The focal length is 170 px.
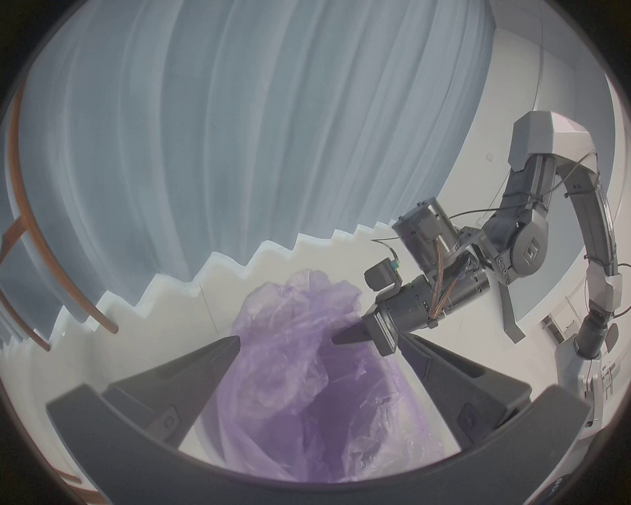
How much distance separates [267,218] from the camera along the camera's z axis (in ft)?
1.88

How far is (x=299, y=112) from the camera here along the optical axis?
0.37 meters

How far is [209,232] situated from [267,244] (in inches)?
9.22

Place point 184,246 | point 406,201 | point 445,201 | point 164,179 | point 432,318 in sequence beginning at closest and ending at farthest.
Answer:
point 432,318, point 164,179, point 184,246, point 406,201, point 445,201

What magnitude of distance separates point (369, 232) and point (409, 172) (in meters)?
0.45

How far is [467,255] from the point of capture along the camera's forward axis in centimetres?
13.6

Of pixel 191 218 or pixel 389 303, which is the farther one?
pixel 191 218

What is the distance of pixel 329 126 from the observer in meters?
0.38

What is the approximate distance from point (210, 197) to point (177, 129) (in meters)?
0.21

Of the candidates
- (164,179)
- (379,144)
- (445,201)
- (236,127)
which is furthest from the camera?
(445,201)

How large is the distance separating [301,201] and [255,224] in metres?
0.16

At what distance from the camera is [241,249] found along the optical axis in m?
0.52

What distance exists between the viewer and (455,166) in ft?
4.31

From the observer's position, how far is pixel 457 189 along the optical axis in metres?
1.38

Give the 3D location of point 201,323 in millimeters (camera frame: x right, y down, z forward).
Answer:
(-313, 193, 395)

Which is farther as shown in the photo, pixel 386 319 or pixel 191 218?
pixel 191 218

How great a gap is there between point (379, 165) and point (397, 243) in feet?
1.72

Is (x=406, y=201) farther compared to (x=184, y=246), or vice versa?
(x=406, y=201)

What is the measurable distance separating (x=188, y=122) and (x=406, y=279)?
0.97 m

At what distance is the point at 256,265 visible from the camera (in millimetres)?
602

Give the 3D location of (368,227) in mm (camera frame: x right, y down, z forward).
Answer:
(339, -164, 1049)

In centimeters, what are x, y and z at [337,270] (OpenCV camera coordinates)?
(9.0, 7.2, 69.2)

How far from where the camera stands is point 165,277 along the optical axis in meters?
0.44
